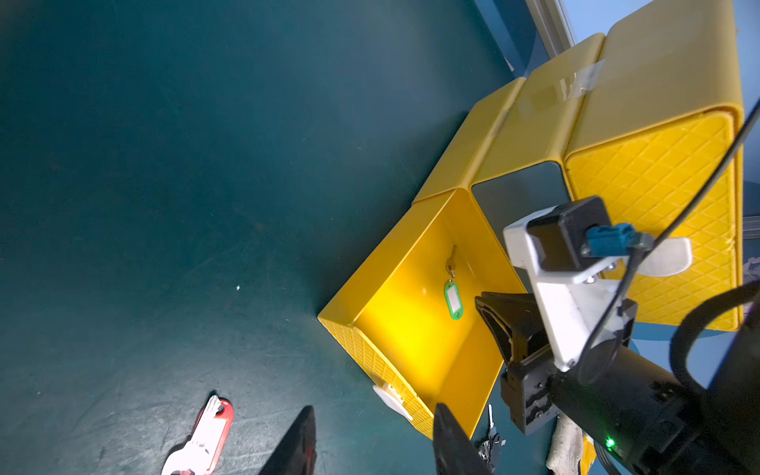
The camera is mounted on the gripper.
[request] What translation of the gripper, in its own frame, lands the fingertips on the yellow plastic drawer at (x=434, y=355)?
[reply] right: 6.8 centimeters / down: 15.3 centimeters / forward: 16.4 centimeters
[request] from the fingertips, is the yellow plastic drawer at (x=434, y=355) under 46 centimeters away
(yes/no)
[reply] yes
